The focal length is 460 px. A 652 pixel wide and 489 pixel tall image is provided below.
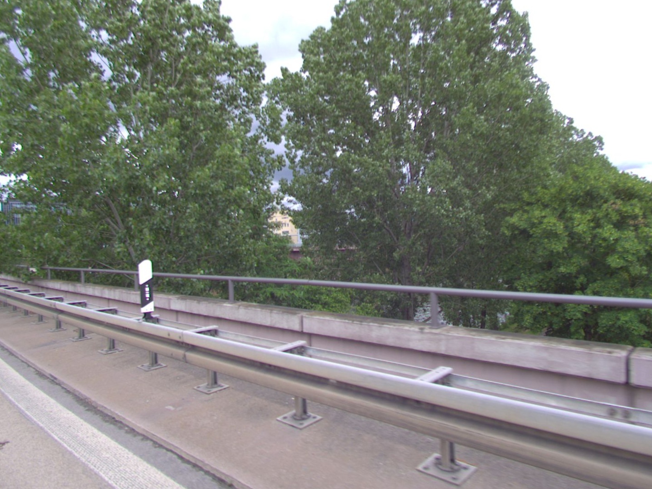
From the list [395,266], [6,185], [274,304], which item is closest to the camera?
[6,185]

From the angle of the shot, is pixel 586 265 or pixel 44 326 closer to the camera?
pixel 44 326

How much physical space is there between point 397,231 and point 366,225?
254 centimetres

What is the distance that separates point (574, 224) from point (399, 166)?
891 centimetres

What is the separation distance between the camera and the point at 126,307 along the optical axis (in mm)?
8457

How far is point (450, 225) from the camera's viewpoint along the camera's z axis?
20090 millimetres

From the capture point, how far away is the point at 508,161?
880 inches

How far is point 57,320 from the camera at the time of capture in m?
9.53

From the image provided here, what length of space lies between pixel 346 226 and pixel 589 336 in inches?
515

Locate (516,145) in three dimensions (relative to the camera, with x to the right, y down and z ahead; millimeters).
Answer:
(8900, -4480, 21285)

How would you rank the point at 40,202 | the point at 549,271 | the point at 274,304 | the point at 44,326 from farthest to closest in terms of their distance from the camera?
the point at 549,271 > the point at 274,304 > the point at 40,202 > the point at 44,326

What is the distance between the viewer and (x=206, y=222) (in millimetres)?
12760

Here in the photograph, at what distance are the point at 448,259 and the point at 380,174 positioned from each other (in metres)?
9.42

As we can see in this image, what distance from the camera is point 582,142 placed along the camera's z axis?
146 feet

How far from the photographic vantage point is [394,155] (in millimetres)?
22820

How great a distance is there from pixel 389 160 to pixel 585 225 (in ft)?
28.6

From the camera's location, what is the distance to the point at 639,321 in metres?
16.9

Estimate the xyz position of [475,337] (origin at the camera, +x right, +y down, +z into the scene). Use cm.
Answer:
(1283, 772, 3886)

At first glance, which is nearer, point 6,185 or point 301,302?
point 6,185

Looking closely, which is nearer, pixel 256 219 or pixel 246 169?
pixel 246 169

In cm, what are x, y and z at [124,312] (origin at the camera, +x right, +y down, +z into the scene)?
(-378, 125, 857)

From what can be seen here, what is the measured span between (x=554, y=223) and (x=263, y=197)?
1180 cm

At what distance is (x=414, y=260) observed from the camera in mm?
26949
